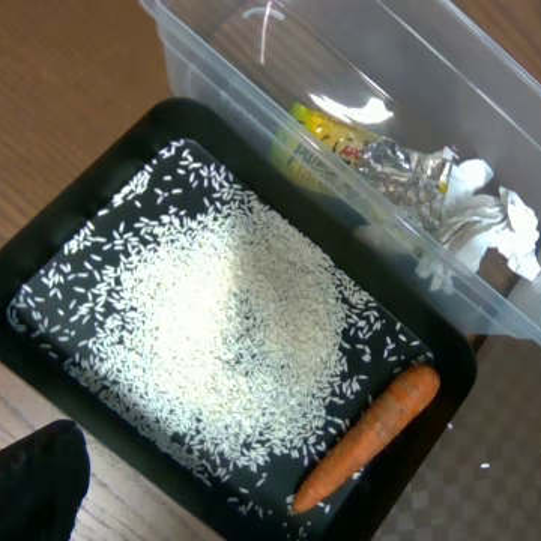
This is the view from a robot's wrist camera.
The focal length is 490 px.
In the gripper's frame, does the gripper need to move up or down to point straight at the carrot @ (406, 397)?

Down

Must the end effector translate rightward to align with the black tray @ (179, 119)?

Nope

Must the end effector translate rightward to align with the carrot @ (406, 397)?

Yep

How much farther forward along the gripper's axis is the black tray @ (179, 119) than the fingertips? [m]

Approximately 0.261 m

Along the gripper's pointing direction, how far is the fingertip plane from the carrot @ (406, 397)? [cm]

Approximately 18.1 cm

